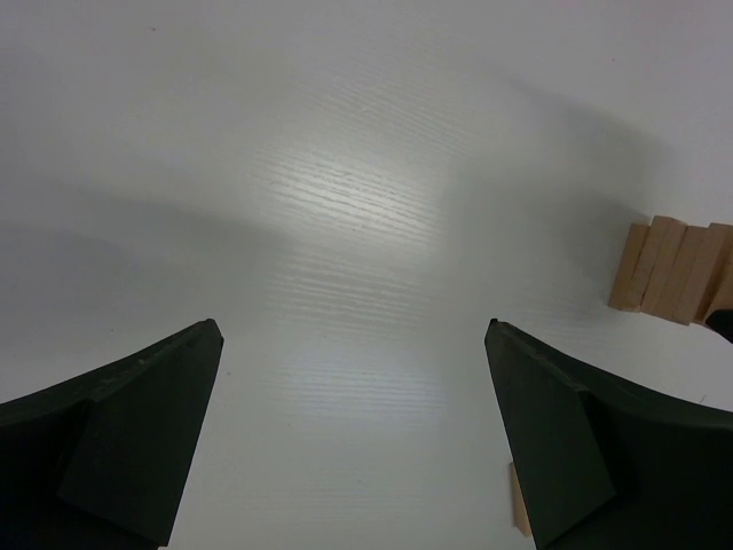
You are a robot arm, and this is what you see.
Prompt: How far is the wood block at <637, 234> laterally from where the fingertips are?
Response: Maybe 23.1 centimetres to the right.

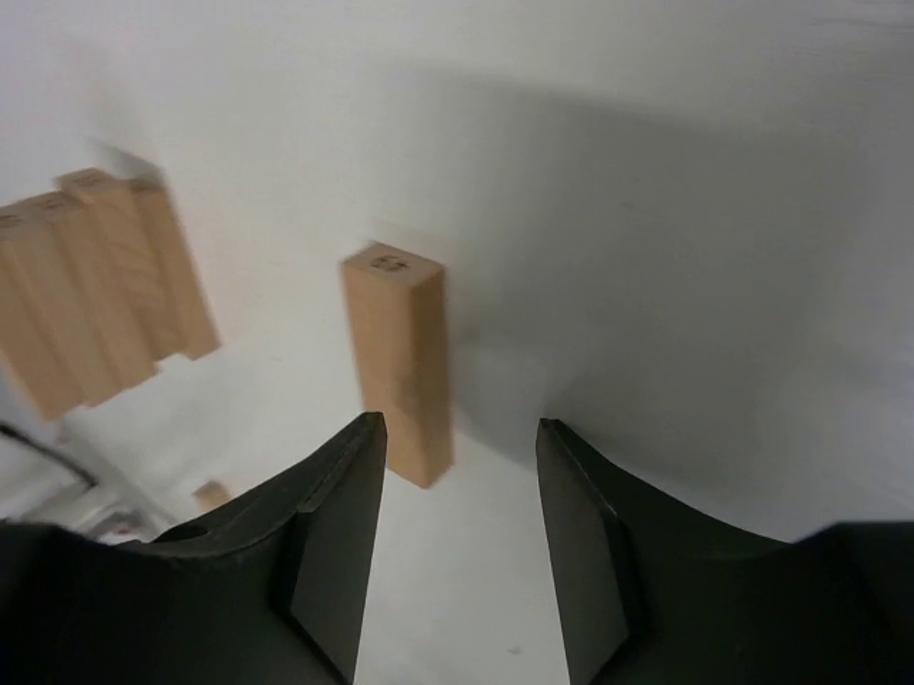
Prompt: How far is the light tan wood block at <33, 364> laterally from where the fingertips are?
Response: Maybe 15.1 centimetres to the left.

